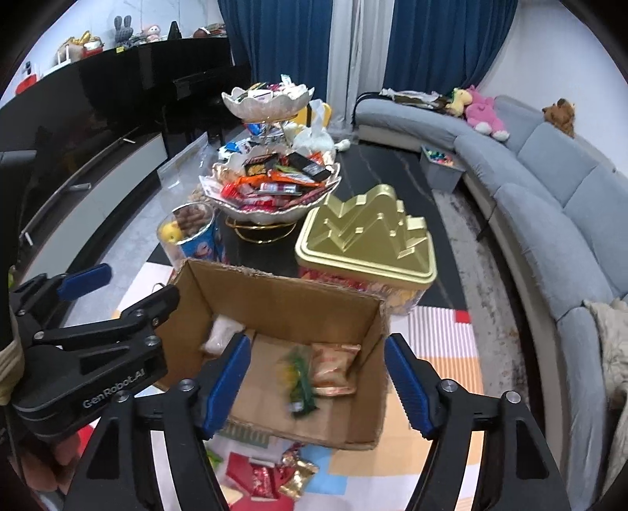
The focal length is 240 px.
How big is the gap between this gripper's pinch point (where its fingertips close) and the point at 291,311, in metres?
0.16

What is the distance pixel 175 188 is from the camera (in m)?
0.43

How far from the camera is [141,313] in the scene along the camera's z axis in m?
0.10

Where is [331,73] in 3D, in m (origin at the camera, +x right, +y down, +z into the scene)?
(0.133, -1.906, 1.763)

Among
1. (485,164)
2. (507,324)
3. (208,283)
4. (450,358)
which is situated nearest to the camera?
(208,283)

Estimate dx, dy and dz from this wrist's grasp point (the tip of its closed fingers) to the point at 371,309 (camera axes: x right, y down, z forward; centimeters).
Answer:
(5.7, 0.6, 12.5)

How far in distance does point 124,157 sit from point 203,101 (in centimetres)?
78.0

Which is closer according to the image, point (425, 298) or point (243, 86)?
point (425, 298)

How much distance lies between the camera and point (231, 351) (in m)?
0.10

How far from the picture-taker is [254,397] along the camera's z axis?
0.967 ft

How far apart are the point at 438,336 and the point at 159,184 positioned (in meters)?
1.89

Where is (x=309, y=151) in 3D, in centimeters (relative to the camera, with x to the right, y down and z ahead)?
(-2.0, -29.3, 54.4)

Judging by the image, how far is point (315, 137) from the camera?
2.144ft

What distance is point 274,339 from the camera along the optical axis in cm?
35.3

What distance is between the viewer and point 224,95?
39.4 centimetres

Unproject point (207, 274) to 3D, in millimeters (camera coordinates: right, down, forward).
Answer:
(-131, 4, 268)

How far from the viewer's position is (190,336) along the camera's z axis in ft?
0.93

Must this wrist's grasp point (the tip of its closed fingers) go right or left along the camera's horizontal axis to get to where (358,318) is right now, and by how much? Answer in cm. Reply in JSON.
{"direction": "right", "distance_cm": 4.5}

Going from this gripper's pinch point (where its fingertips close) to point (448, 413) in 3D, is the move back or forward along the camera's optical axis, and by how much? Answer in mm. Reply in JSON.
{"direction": "back", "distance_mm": 65}

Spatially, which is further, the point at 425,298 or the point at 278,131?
the point at 278,131

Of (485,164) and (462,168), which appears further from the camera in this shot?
(462,168)

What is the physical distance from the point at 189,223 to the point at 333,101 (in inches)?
91.15

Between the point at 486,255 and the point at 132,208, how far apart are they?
84.27 inches

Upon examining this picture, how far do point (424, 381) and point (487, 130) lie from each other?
2232mm

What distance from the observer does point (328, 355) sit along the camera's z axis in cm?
29.6

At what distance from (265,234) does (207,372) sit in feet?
1.45

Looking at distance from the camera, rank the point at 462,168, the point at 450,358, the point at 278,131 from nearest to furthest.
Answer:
the point at 450,358
the point at 278,131
the point at 462,168
